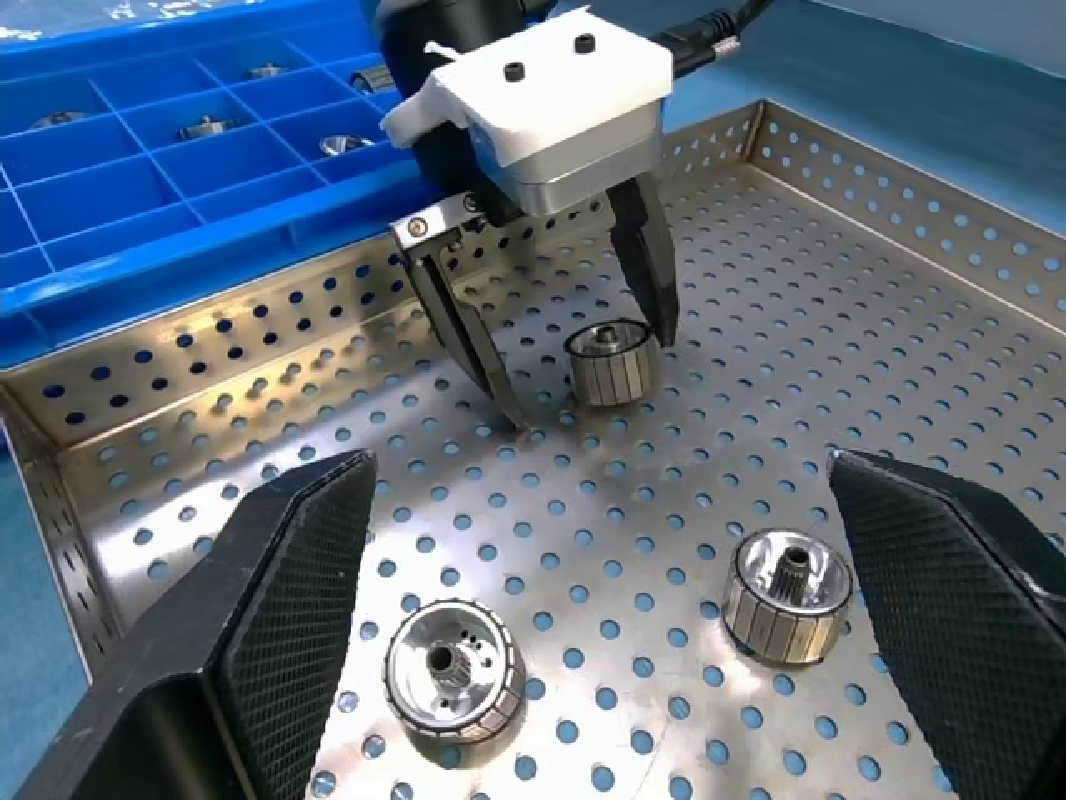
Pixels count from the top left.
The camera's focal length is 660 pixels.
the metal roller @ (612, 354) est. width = 0.033 m
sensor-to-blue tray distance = 0.264 m
